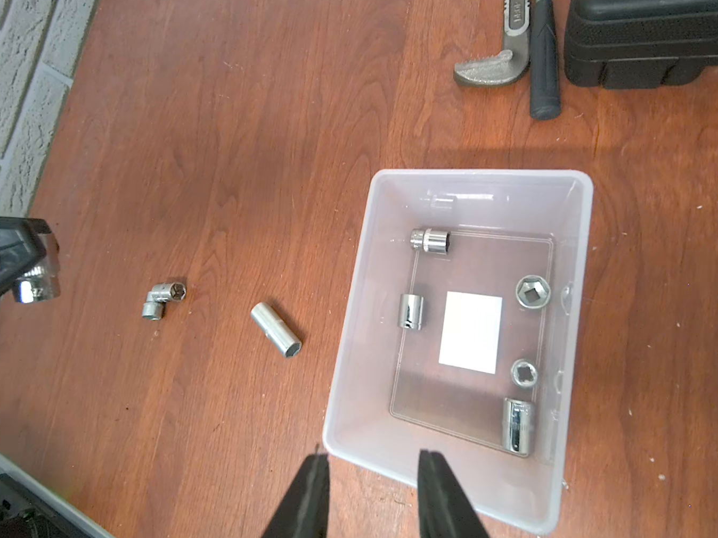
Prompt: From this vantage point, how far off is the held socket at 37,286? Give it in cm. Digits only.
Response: 15.9

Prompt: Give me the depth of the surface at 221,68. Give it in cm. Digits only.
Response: 42.0

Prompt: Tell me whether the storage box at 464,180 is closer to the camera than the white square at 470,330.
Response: Yes

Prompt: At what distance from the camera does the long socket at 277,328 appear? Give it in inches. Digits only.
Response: 11.2

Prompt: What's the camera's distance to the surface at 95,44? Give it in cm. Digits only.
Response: 56.7

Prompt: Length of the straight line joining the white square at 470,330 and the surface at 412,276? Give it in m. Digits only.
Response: 0.053

